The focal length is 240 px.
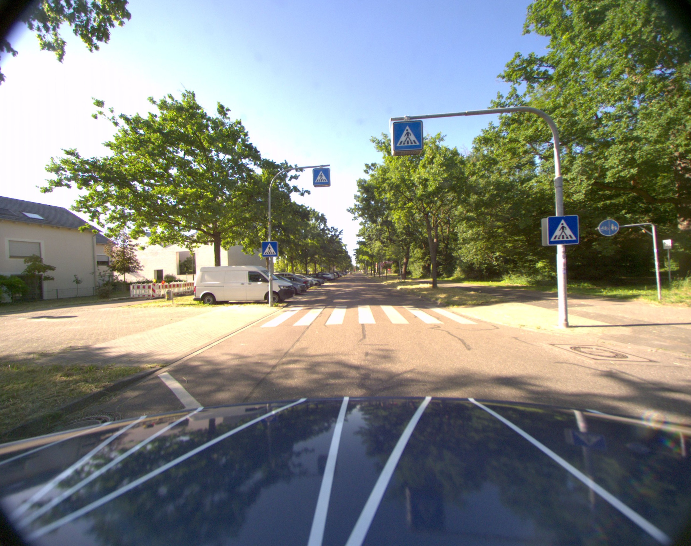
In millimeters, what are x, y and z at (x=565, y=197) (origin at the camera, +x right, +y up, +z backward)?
(15983, 5737, -17761)

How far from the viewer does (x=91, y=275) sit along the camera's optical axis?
2543 centimetres

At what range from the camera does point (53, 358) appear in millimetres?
5351

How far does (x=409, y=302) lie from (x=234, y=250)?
1539 inches

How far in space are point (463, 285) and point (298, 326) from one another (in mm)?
17665

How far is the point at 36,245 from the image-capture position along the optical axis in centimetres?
2175

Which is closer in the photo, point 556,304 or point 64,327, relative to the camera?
point 64,327

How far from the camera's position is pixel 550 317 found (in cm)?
806

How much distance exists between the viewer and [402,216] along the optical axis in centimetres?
2033

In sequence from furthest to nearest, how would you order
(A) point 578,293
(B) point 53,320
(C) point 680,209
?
(C) point 680,209
(A) point 578,293
(B) point 53,320

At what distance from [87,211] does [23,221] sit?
15.0 metres

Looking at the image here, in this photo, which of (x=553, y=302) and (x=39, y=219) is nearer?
(x=553, y=302)

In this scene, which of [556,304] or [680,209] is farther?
[680,209]

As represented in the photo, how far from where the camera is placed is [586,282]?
16202 millimetres

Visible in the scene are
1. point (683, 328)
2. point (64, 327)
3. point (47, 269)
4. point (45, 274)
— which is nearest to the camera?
point (683, 328)

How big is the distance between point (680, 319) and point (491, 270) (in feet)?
74.3

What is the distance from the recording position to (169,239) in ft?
61.7

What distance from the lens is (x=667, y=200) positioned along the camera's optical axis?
13853mm

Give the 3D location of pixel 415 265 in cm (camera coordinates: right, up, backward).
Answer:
(1290, 184, -4556)

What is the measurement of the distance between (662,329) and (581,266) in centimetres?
1244

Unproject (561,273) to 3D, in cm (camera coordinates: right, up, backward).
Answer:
(1507, 13, -1706)

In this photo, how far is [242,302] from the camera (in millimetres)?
12687

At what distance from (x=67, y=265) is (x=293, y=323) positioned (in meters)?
29.7
